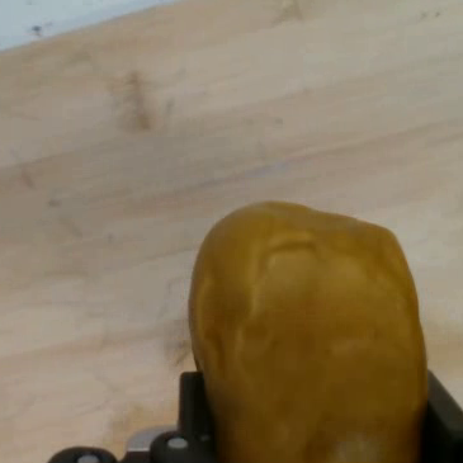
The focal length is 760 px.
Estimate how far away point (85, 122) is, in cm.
29.0
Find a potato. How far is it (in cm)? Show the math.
Location: (308, 348)
Edge pixels: (198, 366), (425, 366)
Apparent span = 425 - 198 = 227 px
True span ~ 4.5 cm
Depth = focal length * true span / apparent span = 760 * 4.5 / 227 = 15.1 cm
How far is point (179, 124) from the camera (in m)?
0.283
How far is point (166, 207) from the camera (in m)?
0.283
